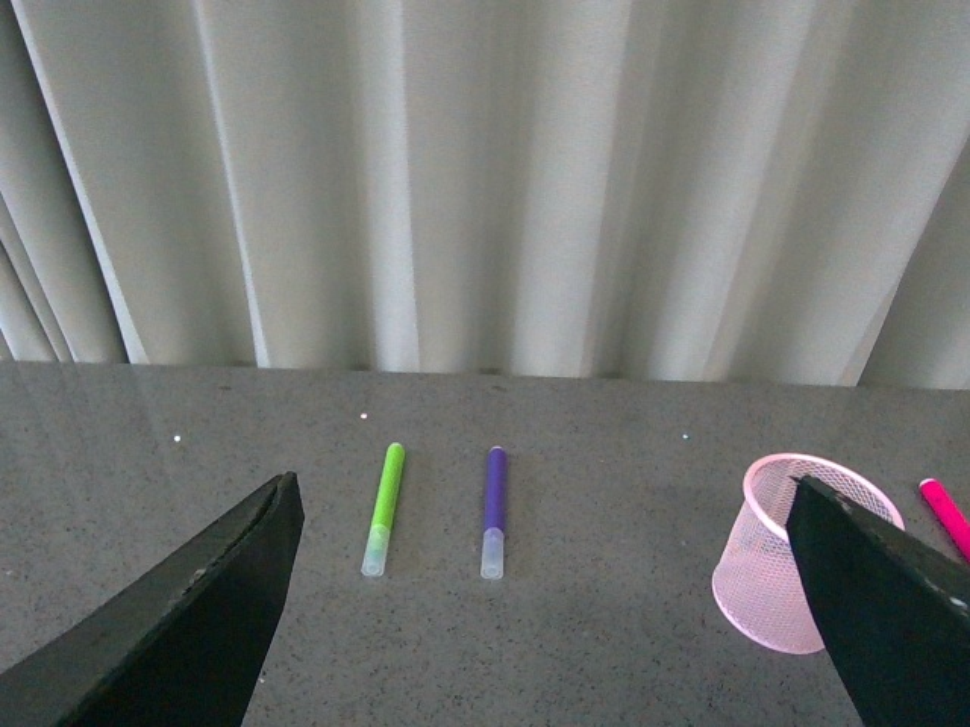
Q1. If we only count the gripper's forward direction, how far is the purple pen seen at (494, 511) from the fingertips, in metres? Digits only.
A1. 0.277

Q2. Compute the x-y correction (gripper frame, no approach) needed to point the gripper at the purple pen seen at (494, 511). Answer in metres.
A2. left: 0.001; down: 0.261

